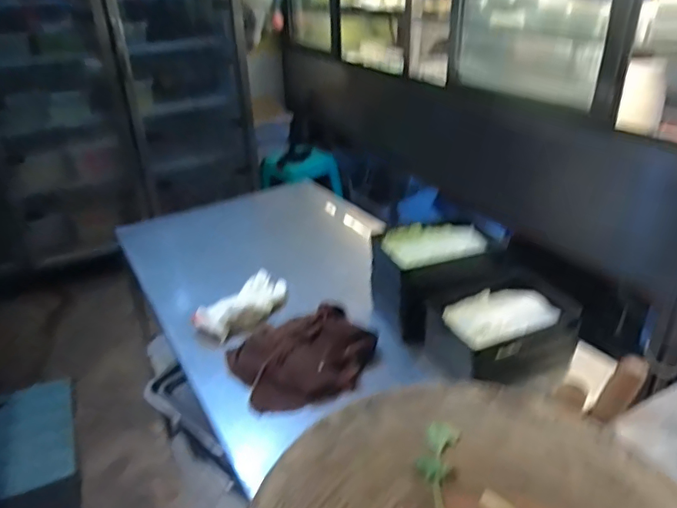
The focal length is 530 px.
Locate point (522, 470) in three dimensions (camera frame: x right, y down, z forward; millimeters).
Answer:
(174, 205, 508)

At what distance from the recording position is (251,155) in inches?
105.73

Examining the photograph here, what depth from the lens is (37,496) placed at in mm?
1478

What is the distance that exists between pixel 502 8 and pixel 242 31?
115.4cm

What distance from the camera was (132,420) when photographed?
5.392 feet

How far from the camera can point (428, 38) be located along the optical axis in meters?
2.125

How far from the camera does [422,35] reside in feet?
6.944

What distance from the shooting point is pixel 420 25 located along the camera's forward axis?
2.083m

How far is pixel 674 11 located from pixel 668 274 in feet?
2.361

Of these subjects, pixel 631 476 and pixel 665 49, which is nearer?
pixel 631 476

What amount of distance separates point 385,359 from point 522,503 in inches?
13.58

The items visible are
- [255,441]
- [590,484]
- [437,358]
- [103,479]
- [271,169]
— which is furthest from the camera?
[271,169]

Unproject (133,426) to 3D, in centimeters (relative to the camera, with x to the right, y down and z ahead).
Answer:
(-65.1, 54.8, 163.8)

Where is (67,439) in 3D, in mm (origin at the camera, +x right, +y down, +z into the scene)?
(-886, 604, 1675)

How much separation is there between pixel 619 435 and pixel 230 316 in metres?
0.589

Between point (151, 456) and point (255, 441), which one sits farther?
point (151, 456)

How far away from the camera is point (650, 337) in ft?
4.685

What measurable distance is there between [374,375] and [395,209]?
1.777 meters

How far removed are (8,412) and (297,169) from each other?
1509 mm

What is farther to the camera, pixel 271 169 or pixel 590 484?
pixel 271 169

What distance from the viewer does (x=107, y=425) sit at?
5.351 ft

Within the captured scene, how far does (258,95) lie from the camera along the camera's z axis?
2676mm

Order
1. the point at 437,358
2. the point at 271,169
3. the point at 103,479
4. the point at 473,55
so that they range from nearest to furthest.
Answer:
the point at 437,358 < the point at 103,479 < the point at 473,55 < the point at 271,169
